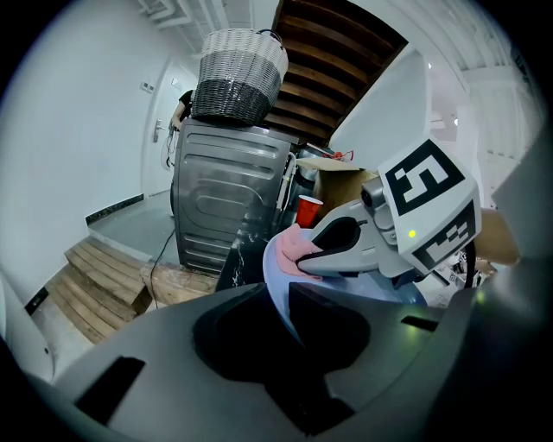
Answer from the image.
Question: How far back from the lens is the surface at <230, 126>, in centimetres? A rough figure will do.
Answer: Around 46cm

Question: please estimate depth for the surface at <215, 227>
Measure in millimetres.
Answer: Around 626mm

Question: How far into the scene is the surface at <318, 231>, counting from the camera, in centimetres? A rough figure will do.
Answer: Around 17cm

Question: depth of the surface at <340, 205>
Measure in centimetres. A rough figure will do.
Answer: Around 62cm

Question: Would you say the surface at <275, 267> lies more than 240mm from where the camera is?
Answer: No

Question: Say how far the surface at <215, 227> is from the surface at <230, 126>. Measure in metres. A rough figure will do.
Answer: Around 0.48m

